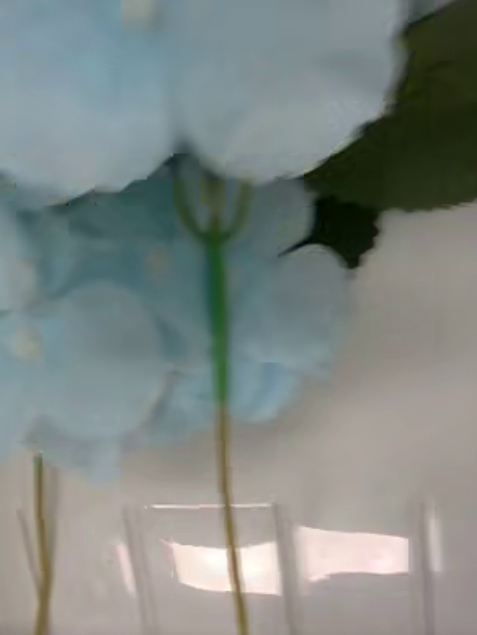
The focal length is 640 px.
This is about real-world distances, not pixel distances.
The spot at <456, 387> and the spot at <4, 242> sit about 15.0 centimeters from each other.
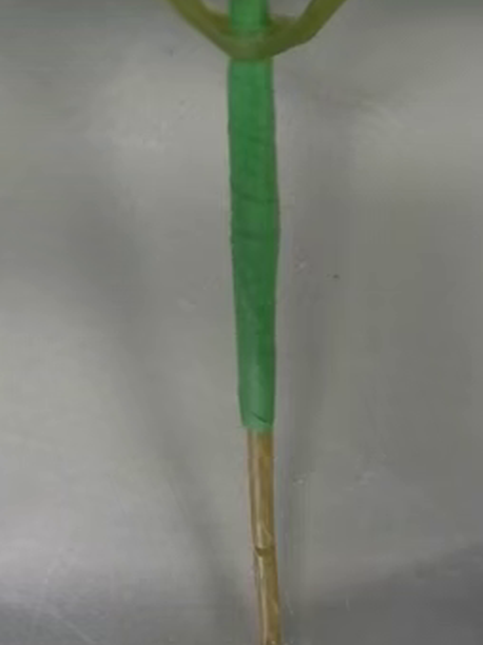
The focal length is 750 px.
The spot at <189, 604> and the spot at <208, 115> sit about 7.2 centimeters from each other.
